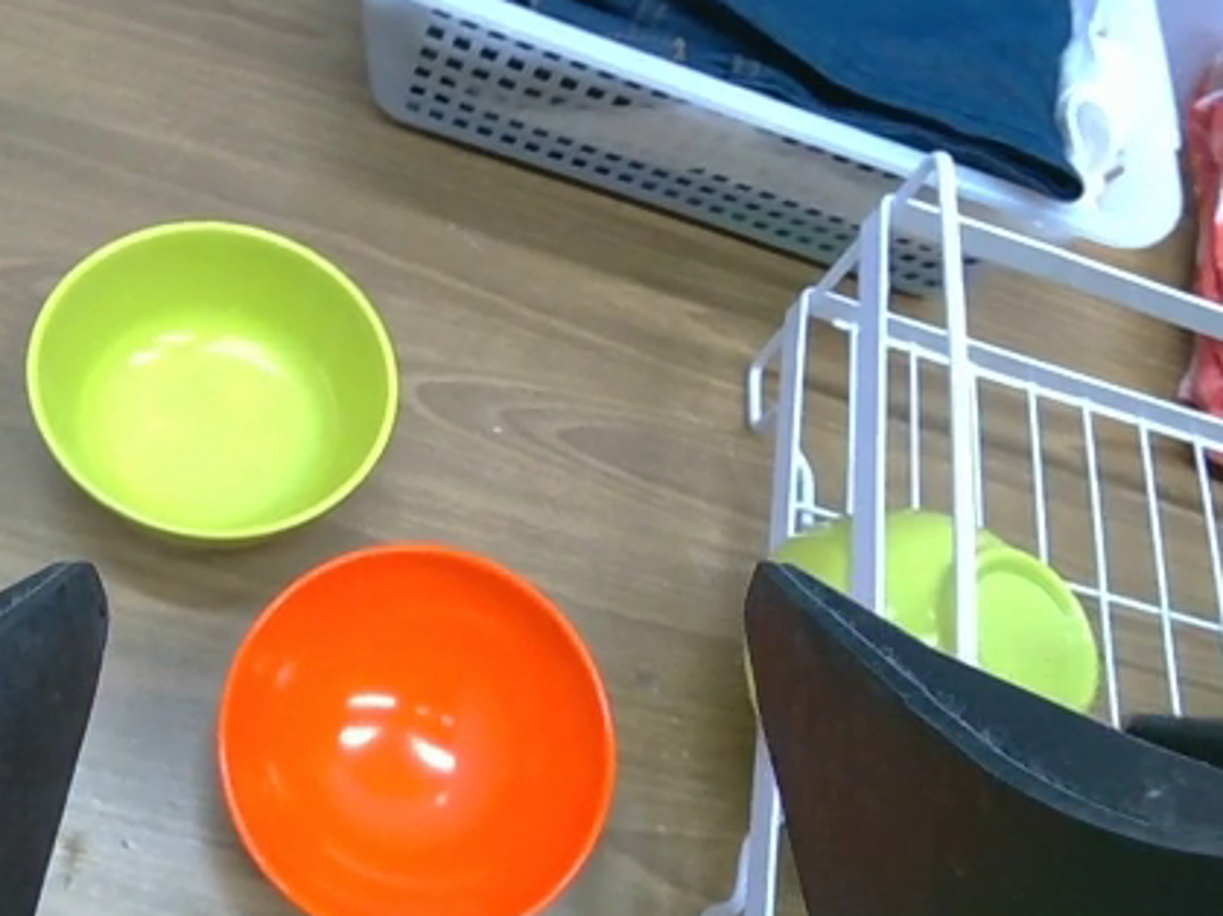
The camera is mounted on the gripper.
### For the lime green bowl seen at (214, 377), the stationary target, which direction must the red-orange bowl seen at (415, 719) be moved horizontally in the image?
left

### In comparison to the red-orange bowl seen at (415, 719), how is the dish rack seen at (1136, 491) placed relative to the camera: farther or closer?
farther

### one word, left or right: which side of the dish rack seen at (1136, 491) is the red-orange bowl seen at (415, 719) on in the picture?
left

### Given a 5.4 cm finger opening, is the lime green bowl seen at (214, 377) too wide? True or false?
true

